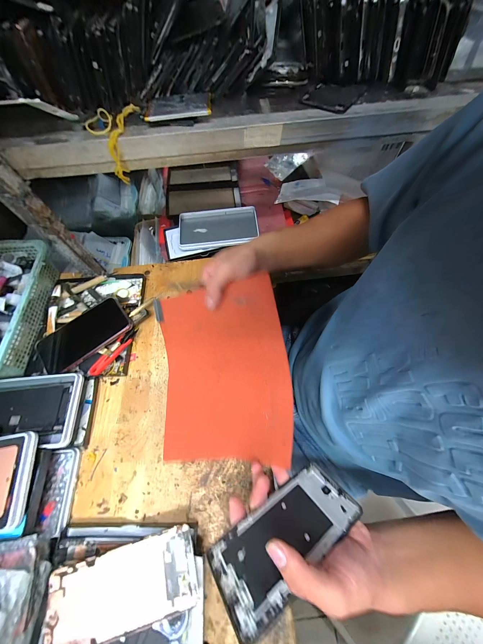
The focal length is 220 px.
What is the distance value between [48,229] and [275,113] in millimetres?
360

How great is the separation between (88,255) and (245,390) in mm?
374

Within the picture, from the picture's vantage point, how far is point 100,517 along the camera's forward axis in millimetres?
297

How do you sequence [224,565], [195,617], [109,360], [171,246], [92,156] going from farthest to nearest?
[171,246] > [109,360] > [92,156] > [195,617] > [224,565]

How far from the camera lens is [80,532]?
0.279 m

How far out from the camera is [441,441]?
0.205 m

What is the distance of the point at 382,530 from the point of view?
245 mm

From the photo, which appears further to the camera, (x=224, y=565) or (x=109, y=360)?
(x=109, y=360)

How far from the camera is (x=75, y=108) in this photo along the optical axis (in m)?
0.289

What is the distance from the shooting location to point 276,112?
0.278m

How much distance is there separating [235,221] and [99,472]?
52.9cm

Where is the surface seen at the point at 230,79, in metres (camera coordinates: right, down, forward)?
(-0.014, -0.301, 0.274)

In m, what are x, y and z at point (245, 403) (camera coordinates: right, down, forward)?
(0.006, 0.118, 0.321)

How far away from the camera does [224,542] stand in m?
0.224

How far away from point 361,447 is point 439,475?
0.343 feet

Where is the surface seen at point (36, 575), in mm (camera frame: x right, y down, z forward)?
(-224, 278, 243)

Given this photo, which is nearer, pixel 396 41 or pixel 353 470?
pixel 396 41

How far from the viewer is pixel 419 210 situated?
0.719 feet

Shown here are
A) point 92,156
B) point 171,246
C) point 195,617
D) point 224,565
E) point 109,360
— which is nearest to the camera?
point 224,565

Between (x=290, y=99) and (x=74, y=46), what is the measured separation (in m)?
0.246

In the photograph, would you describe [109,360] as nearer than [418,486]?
No

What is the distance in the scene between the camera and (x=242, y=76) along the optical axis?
27.2 cm

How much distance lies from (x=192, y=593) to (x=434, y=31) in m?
0.674
